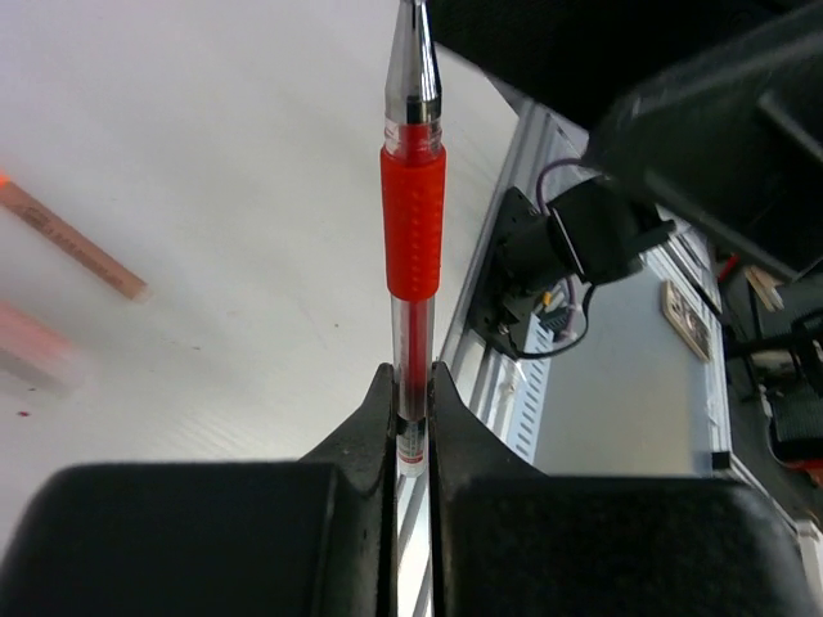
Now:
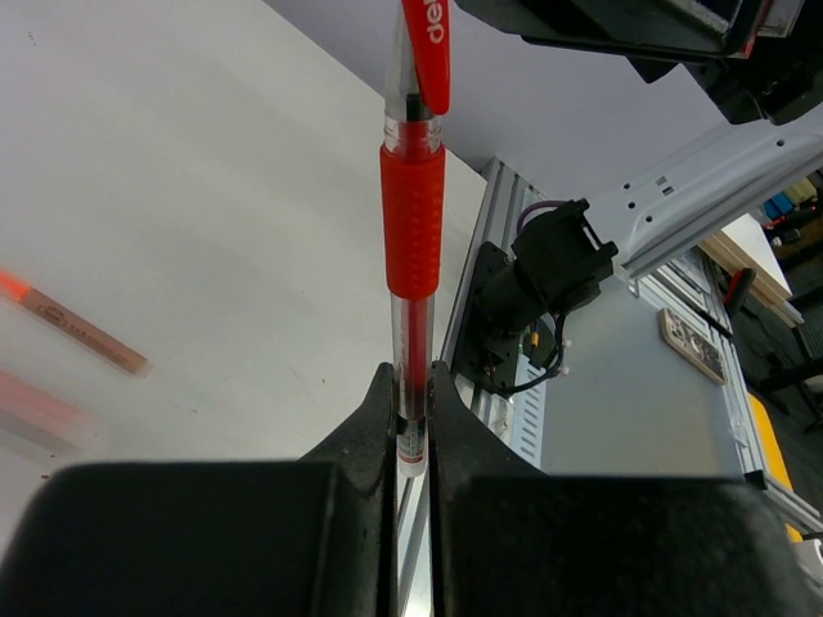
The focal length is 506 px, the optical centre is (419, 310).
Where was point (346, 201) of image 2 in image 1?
[375, 119]
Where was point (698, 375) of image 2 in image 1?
[687, 352]
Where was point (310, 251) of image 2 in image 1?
[333, 174]
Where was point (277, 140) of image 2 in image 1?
[305, 33]
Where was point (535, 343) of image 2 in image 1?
[546, 303]
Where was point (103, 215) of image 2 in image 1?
[98, 97]
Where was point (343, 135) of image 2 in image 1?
[378, 39]
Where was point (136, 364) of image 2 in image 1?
[134, 288]
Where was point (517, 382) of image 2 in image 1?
[527, 346]
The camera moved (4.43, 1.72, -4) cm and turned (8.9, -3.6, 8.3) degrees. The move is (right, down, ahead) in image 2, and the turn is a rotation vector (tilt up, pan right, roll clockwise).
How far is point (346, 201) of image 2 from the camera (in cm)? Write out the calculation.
Match in image 1: (375, 119)
Lens distortion: small
Without the rotation = (375, 119) rotated by (-8.9, 3.6, -8.3) degrees = (388, 210)
Disparity in x = 388 - 346 = 42 px
Pixels from centre = 388 - 419 = -31 px
Depth = (focal length · move right - pixels from centre · move ahead) / disparity = (506 · 4.43 - (-31) · (-4)) / 42 = (2241.58 - 124) / 42 = 2117.58 / 42 = 50.4 cm
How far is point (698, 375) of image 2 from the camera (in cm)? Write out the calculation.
Match in image 1: (687, 352)
Lens distortion: small
Without the rotation = (687, 352) rotated by (-8.9, 3.6, -8.3) degrees = (744, 391)
Disparity in x = 744 - 698 = 46 px
Pixels from centre = 744 - 419 = 325 px
Depth = (focal length · move right - pixels from centre · move ahead) / disparity = (506 · 4.43 - 325 · (-4)) / 46 = (2241.58 - (-1300)) / 46 = 3541.58 / 46 = 77.0 cm
